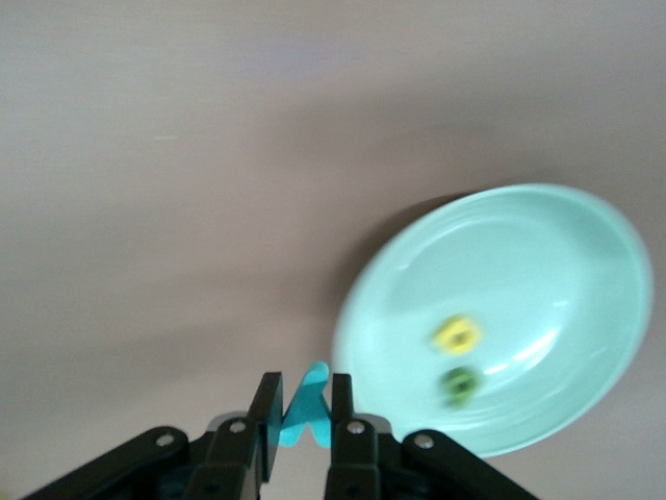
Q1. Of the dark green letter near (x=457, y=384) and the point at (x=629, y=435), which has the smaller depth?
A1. The dark green letter near (x=457, y=384) sits closer.

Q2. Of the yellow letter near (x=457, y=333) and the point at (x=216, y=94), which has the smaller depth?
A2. The point at (x=216, y=94) sits closer.

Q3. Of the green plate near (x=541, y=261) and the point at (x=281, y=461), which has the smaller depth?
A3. The green plate near (x=541, y=261) sits closer.

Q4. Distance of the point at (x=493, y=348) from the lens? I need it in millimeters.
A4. The camera is 281 mm from the point at (x=493, y=348).

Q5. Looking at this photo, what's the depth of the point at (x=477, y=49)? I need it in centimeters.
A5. The depth is 21.4 cm.

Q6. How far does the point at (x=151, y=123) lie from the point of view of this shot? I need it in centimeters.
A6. The point at (x=151, y=123) sits about 21.0 cm away.

